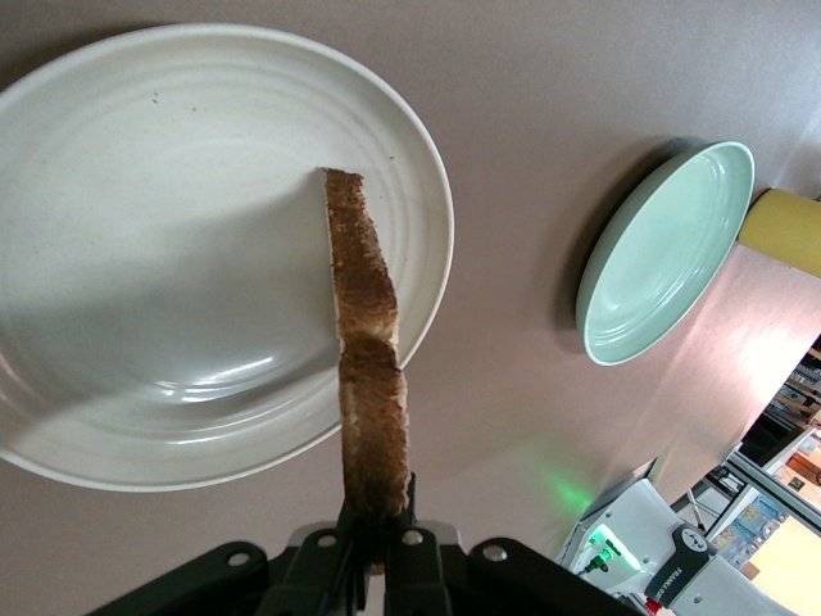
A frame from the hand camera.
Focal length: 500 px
(1) How wide is the slice at x=366, y=374, for grasping purposes?
Solution: 1.5 cm
(2) What depth does the camera see the slice at x=366, y=374 at?
A: 12.0 cm B: 39.9 cm C: 21.9 cm
Solution: A
(3) How much distance lies between the plate at x=154, y=282 and the slice at x=366, y=374, point to point?
A: 23.9 cm B: 11.4 cm
Solution: B
